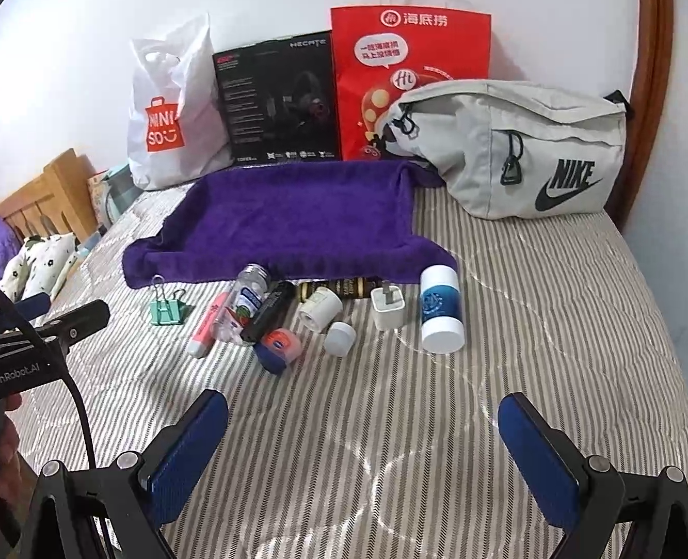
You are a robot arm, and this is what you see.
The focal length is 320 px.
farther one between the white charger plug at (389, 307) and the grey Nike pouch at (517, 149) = the grey Nike pouch
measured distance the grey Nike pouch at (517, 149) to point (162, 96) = 55.5 cm
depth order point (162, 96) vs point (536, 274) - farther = point (162, 96)
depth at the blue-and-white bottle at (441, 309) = 25.2 cm
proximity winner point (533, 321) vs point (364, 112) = point (533, 321)
